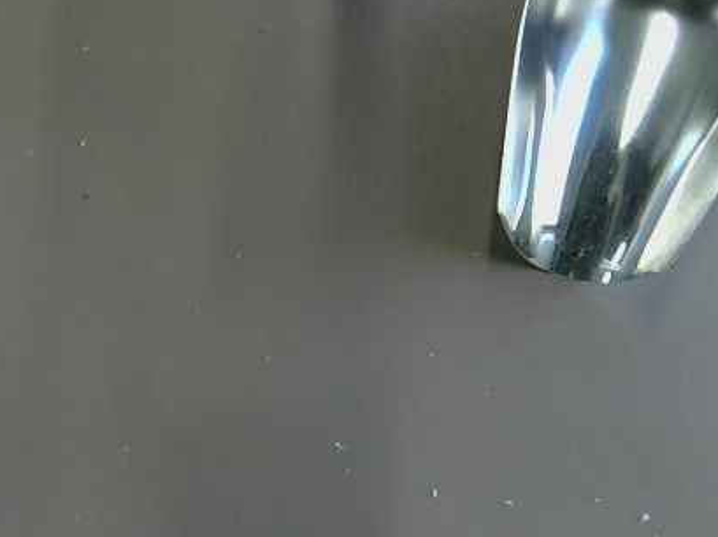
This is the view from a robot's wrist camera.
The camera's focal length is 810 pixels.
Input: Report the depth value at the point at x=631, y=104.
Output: around 12.3 inches
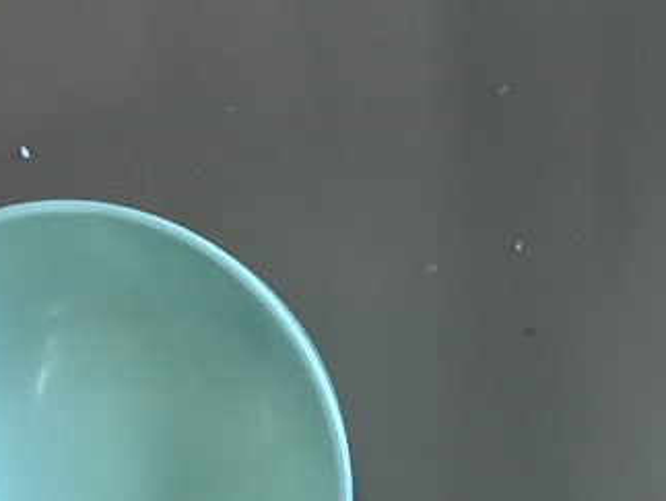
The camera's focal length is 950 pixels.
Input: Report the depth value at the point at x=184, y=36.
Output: around 10.9 inches
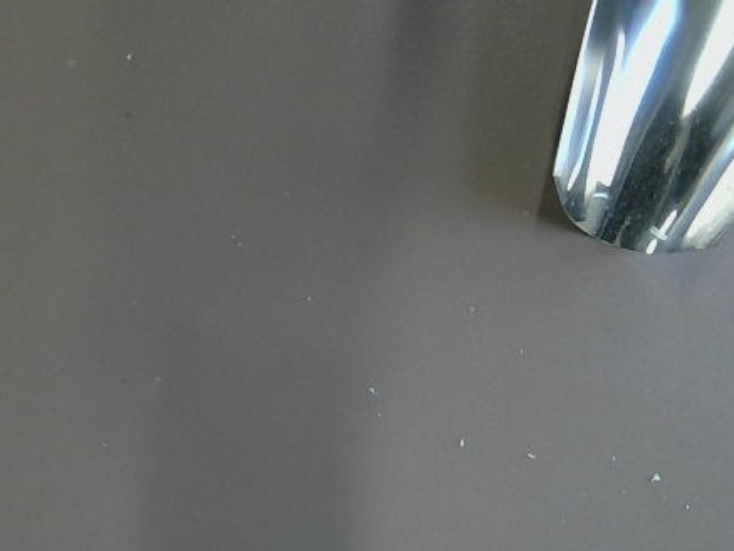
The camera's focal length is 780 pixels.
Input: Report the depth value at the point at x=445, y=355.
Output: around 12.5 inches
